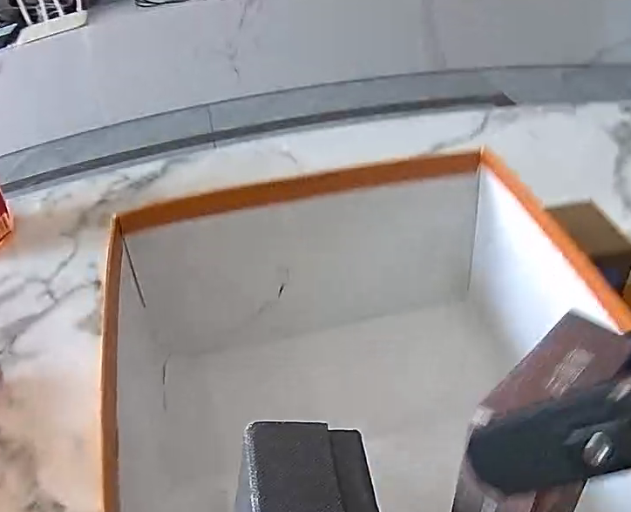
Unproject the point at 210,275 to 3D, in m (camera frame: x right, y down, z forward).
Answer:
(-0.060, 0.010, 0.370)

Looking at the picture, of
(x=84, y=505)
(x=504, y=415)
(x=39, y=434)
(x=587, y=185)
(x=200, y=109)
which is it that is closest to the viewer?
(x=504, y=415)

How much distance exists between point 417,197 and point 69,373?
25.0cm

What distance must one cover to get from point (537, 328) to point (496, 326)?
0.197ft

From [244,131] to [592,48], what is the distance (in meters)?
1.125

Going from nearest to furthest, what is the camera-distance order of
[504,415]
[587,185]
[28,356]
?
[504,415] → [28,356] → [587,185]

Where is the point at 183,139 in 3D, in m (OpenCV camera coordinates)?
(-0.328, -0.300, 1.605)

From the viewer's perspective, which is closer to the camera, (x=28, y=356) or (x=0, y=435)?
(x=0, y=435)

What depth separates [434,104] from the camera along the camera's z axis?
1.657 metres

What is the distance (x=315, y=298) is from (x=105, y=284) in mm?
142

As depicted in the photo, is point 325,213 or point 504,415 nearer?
point 504,415

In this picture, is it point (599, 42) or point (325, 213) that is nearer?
point (325, 213)

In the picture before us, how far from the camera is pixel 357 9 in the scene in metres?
1.691

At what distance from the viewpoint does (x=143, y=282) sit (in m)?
0.362

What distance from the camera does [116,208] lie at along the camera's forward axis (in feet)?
1.874

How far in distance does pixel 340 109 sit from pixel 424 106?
0.703 feet

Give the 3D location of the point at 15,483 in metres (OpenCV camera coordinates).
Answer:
(-0.178, 0.127, 0.336)

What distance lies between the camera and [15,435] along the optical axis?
368 millimetres

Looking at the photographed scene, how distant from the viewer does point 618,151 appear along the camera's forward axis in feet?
1.958

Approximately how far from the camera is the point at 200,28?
164.2 cm

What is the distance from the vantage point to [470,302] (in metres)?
0.418

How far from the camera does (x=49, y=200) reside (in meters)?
0.606

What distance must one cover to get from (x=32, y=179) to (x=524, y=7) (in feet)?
4.708
